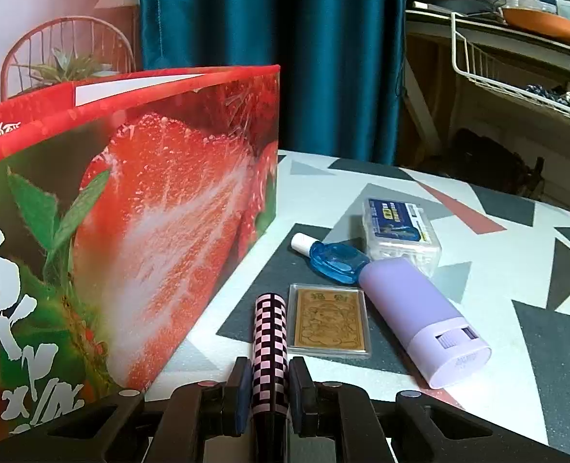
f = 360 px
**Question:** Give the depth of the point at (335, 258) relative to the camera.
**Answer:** 246 millimeters

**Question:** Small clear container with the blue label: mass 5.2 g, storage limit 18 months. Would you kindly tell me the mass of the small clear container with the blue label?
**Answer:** Its mass is given as 5.2 g.

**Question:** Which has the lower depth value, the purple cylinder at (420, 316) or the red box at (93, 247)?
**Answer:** The red box

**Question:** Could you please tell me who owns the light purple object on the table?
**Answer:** I can't tell from the photo who owns it.

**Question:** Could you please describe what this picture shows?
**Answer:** A black gripper with a checkered strip is in front of a table with a geometric pattern, which holds a large box with a strawberry picture, a light purple cylindrical object, a small blue item with a white tip, a flat square in a clear case and a small clear container with a blue label, with a dark teal curtain and a shelf behind.

